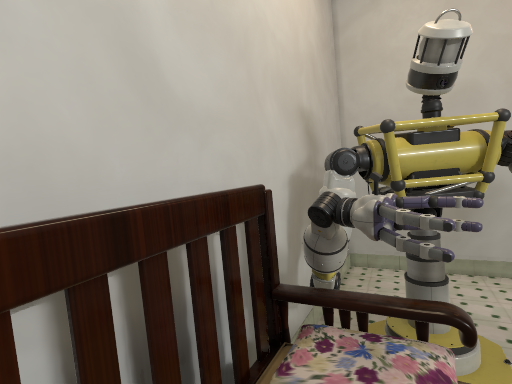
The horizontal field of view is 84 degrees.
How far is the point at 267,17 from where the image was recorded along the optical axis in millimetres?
1294

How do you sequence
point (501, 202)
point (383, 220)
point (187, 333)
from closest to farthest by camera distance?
point (383, 220) → point (187, 333) → point (501, 202)

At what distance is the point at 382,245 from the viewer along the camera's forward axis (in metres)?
2.449

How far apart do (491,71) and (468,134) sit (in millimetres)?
1300

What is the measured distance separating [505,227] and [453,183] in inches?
55.32

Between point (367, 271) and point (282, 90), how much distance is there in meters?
1.758

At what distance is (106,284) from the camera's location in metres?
0.449

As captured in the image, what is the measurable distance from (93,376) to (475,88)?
103.64 inches

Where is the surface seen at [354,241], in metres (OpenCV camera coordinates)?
(0.881, 0.443, 2.558)

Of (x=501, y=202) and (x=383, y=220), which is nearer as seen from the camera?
(x=383, y=220)

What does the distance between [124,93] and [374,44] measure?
7.634 feet

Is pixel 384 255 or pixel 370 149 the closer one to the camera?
pixel 370 149

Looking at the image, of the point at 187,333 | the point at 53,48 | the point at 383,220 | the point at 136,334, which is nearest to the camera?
the point at 53,48

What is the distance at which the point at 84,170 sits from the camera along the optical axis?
539 mm

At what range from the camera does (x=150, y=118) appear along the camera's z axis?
0.683m

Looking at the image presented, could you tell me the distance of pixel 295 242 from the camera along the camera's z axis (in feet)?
4.794

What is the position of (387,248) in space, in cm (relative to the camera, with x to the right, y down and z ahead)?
(111.8, 48.0, 243.3)

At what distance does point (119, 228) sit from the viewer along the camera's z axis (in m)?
0.463

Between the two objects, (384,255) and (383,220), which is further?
(384,255)

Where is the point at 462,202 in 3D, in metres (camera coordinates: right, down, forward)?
(0.499, 0.025, 0.691)

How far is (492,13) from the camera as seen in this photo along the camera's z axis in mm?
1961

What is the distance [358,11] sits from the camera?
235.4 centimetres

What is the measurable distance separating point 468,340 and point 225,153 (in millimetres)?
817
